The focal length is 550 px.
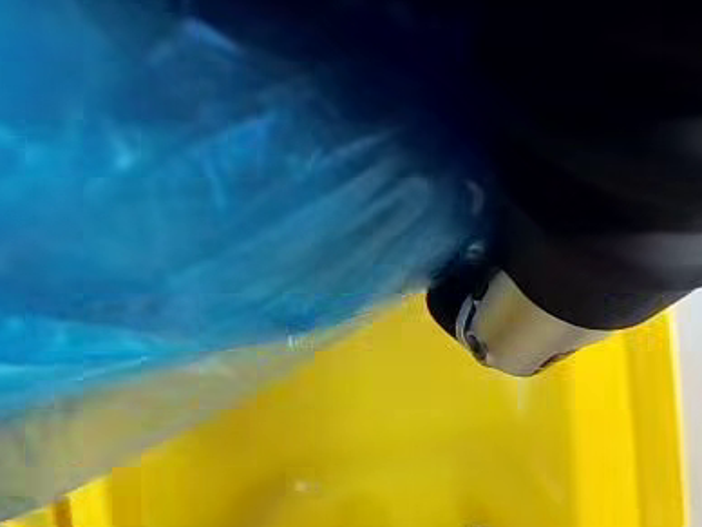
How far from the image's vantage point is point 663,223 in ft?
0.214

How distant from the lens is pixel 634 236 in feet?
0.224

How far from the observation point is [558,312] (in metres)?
0.082

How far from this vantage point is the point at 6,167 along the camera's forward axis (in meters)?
0.123

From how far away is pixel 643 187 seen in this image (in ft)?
0.199

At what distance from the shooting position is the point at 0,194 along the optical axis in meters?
0.121
